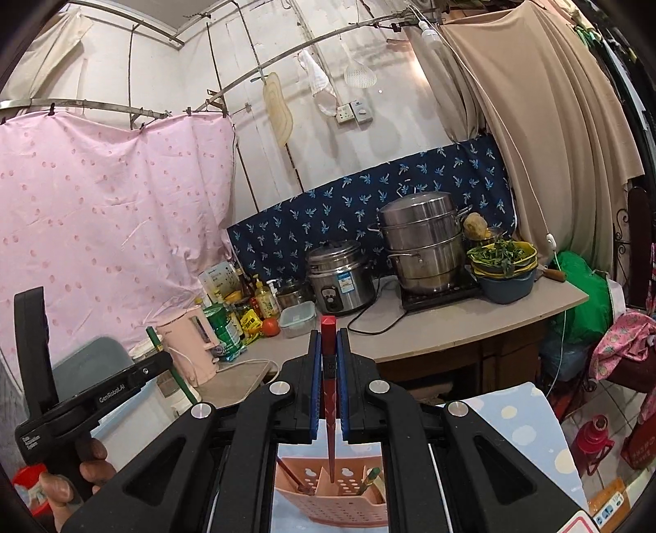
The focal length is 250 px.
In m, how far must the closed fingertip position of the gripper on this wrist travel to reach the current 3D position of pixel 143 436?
0.584

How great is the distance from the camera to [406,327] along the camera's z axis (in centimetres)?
77.5

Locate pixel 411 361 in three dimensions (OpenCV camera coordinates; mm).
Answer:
(262, 277, 755)

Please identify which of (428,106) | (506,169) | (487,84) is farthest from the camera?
(428,106)

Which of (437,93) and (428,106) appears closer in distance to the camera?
(437,93)

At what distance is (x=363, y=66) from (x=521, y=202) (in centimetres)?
91.0

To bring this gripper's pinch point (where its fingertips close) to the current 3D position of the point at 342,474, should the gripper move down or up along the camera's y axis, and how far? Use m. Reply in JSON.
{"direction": "down", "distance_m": 0.256}

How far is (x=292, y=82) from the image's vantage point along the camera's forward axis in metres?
1.087

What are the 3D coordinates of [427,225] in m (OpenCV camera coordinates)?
(0.307, -0.156, 0.745)

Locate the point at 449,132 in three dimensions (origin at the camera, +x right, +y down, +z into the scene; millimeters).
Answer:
(595, -713, 1016)

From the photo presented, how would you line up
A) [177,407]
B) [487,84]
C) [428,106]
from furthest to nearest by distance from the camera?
[428,106], [487,84], [177,407]

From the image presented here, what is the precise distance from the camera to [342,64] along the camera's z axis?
100.6 centimetres

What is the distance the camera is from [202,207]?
1095 millimetres

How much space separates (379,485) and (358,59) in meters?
1.619

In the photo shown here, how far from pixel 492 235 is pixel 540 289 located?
0.995 feet

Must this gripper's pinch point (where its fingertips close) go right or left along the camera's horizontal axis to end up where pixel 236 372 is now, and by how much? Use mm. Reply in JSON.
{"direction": "left", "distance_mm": 311}

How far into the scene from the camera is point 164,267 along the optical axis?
34.70 inches

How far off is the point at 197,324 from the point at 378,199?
0.906m

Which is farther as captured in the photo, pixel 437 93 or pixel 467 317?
pixel 437 93

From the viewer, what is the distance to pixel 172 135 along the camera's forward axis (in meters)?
0.919

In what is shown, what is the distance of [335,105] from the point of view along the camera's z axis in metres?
0.892

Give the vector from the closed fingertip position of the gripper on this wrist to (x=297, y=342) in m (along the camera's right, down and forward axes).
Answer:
(-0.121, 0.213, 0.786)

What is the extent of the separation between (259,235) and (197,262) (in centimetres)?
36.0

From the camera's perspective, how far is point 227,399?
24.39 inches

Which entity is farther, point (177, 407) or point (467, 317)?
point (467, 317)

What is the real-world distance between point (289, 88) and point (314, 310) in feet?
3.858

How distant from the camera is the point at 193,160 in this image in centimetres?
102.5
